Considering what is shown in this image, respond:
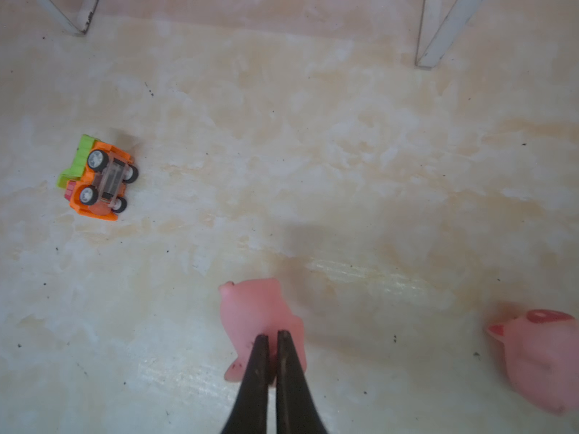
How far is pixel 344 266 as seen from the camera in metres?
0.161

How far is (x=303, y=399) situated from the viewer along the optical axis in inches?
2.56

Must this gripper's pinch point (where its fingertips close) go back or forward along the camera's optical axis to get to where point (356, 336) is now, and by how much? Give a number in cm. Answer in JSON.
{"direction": "forward", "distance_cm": 5.9}

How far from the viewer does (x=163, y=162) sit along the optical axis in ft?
0.569

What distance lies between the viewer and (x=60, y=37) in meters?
0.192

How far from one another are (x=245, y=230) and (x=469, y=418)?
163 millimetres

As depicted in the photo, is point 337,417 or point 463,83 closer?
point 337,417

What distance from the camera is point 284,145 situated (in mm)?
172

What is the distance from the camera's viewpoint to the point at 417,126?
0.171 meters

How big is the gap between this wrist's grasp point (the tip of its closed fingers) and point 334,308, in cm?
7.1

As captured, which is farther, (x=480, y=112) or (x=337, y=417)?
(x=480, y=112)

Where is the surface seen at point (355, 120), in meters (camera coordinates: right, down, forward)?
(0.046, -0.064, 0.173)

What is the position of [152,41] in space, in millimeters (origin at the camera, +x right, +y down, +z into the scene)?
(-114, -137, 188)

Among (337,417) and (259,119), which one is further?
(259,119)

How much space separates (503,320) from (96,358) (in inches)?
10.09

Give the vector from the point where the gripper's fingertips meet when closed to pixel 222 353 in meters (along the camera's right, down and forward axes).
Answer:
(-0.035, 0.035, 0.059)

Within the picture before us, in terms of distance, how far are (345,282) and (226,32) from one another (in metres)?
0.199

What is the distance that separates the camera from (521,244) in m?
0.159

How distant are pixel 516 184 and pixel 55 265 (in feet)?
1.043

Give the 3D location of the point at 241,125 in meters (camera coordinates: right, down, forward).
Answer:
(-0.036, -0.064, 0.175)

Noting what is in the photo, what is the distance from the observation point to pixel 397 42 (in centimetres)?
18.0

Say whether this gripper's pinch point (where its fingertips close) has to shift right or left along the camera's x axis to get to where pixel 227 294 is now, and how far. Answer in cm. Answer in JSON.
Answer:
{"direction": "left", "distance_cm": 2.0}

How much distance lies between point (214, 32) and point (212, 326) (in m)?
0.209

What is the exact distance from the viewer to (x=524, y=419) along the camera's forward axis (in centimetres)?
14.6

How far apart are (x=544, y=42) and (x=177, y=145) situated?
0.875 feet
